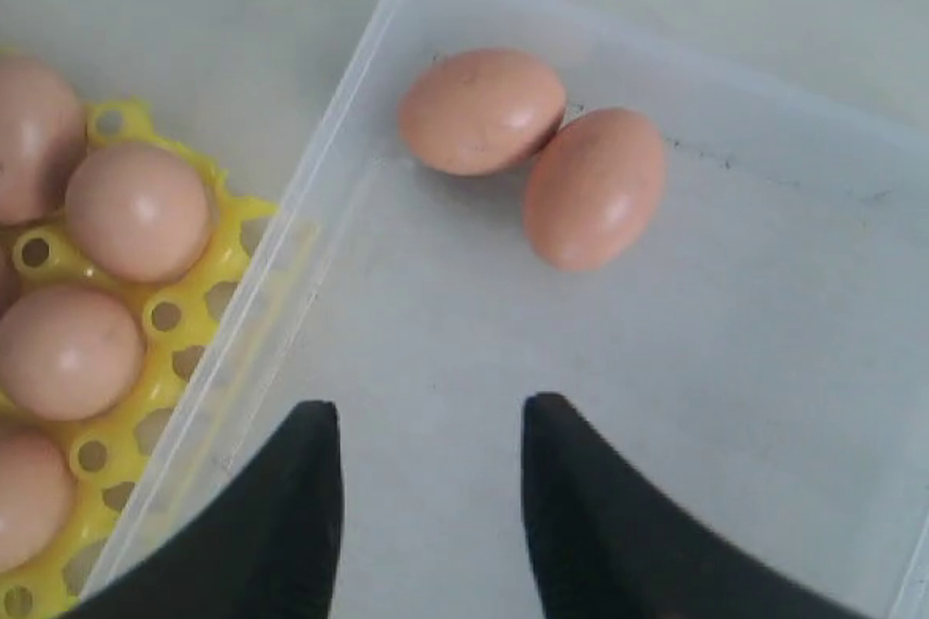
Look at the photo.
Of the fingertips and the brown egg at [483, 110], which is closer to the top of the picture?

The brown egg at [483, 110].

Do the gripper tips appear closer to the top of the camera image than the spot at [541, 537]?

Yes.

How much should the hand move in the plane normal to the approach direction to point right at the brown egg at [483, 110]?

Right 2.1 cm; up 2.4 cm.

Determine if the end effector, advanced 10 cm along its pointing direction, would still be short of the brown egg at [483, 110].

Yes.

